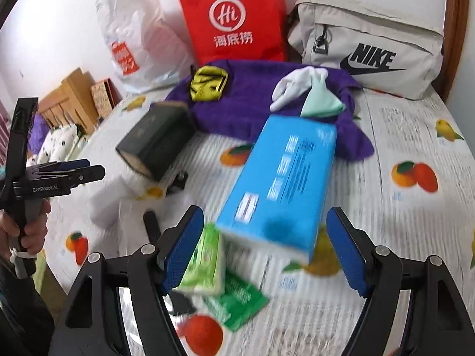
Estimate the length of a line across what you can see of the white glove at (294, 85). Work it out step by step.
True span ~ 4.1 cm
Edges: (287, 74), (301, 94)
Span in pixels = sqrt((301 - 287)**2 + (94 - 74)**2) = 24 px
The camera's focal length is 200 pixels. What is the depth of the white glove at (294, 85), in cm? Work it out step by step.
Distance = focal length * true span / span in pixels = 200 * 4.1 / 24 = 34.2 cm
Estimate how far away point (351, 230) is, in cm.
8.4
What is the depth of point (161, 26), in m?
0.381
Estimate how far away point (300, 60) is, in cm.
49.7
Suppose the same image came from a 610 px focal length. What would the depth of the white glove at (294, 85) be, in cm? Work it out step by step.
Distance = focal length * true span / span in pixels = 610 * 4.1 / 24 = 104.2 cm
